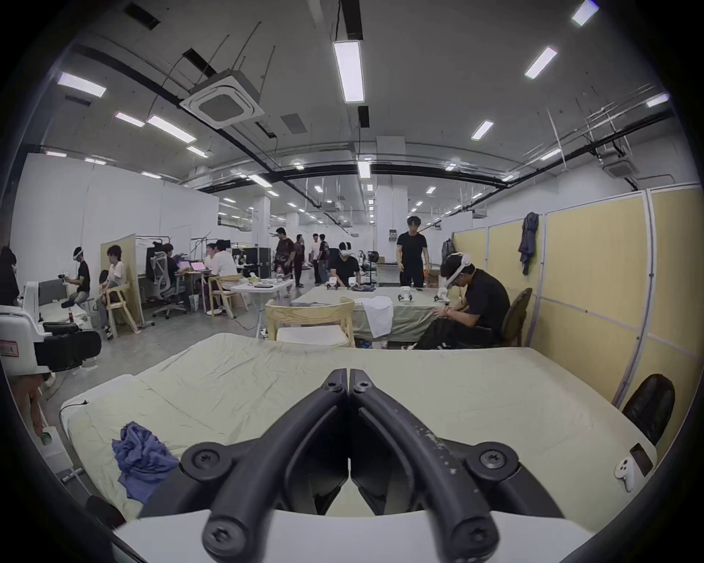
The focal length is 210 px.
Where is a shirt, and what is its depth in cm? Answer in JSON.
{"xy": [411, 245], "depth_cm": 314.6}
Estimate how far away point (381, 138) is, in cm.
603.9
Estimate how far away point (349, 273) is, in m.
3.238
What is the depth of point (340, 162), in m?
6.112
